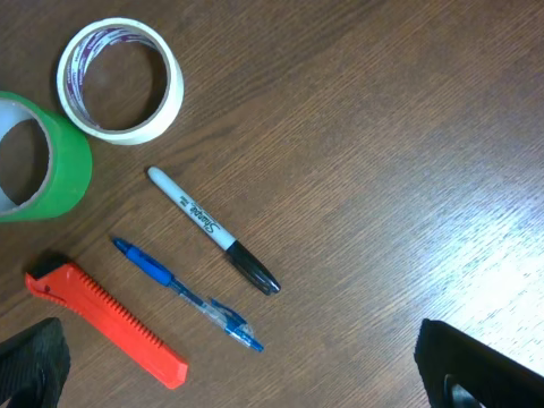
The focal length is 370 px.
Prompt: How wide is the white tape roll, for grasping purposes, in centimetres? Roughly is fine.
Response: Maybe 9 cm.

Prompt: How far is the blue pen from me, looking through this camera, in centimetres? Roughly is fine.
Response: About 28 cm from the camera.

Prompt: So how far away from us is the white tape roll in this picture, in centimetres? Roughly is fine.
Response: About 28 cm from the camera.

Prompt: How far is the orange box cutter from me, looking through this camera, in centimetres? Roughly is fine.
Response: Depth: 28 cm.

